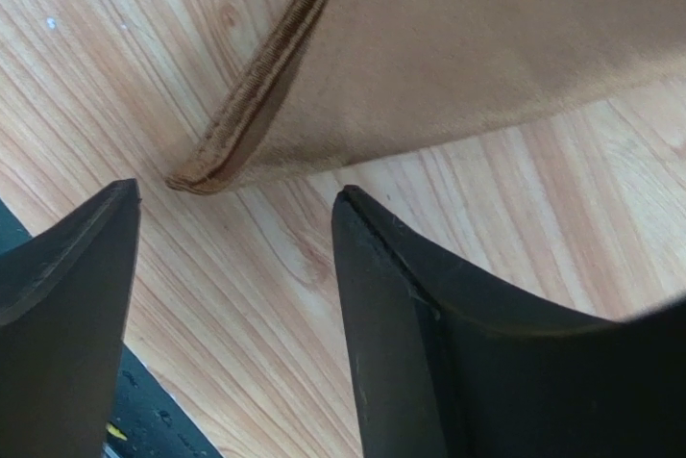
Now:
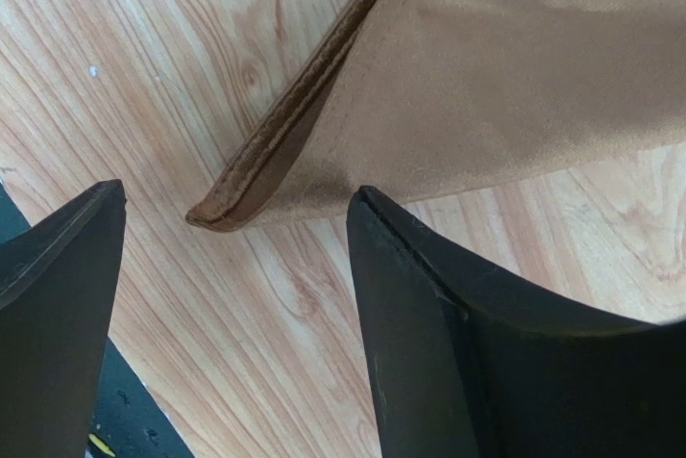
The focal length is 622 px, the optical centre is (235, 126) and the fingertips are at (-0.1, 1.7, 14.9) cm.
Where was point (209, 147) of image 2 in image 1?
[189, 101]
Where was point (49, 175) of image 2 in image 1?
[16, 144]
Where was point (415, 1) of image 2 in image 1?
out of view
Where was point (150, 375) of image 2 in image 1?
[150, 355]
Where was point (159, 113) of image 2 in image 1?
[130, 65]
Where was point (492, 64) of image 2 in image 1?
out of view
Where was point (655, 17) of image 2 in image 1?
out of view
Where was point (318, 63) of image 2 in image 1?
out of view
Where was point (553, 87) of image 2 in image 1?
[586, 2]
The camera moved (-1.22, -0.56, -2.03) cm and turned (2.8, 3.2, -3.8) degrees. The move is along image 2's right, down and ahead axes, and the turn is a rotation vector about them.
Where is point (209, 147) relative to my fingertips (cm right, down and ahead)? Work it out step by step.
Same point in image 1: (189, 101)
Lens distortion: small
Corrected for the turn = (189, 101) rotated by (-2.8, -3.2, 3.8) degrees = (155, 127)
Parallax in x = 155 − 209 = -54 px
Pixels from centre = 155 − 235 = -80 px
Depth = (focal length × move right − pixels from centre × move ahead) / parallax = (622 × (-1.22) − (-80) × (-2.03)) / (-54) = (-758.84 − 162.4) / (-54) = -921.24 / (-54) = 17.1 cm
Right of the camera = (x − centre x) × depth / focal length = (209 − 235) × 17.1 / 622 = -0.7 cm
Down from the camera = (y − centre y) × depth / focal length = (147 − 126) × 17.1 / 622 = 0.6 cm
From the fingertips = (right, down, depth) − fingertips = (-0.7, 0.6, 17.1) − (-0.1, 1.7, 14.9) = (-0.6, -1.1, 2.2) cm
Would the fingertips close on that exact spot? no
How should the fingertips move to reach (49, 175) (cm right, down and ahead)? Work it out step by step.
Same point in image 1: (16, 144)
Lens distortion: small
Corrected for the turn = (16, 144) rotated by (-2.8, -3.2, 3.8) degrees = (-26, 159)
Parallax in x = -26 − 49 = -75 px
Pixels from centre = -26 − 235 = -261 px
Depth = (focal length × move right − pixels from centre × move ahead) / parallax = (622 × (-1.22) − (-261) × (-2.03)) / (-75) = (-758.84 − 529.83) / (-75) = -1288.67 / (-75) = 17.2 cm
Right of the camera = (x − centre x) × depth / focal length = (49 − 235) × 17.2 / 622 = -5.1 cm
Down from the camera = (y − centre y) × depth / focal length = (175 − 126) × 17.2 / 622 = 1.4 cm
From the fingertips = (right, down, depth) − fingertips = (-5.1, 1.4, 17.2) − (-0.1, 1.7, 14.9) = (-5.0, -0.3, 2.3) cm
Would the fingertips close on that exact spot? no
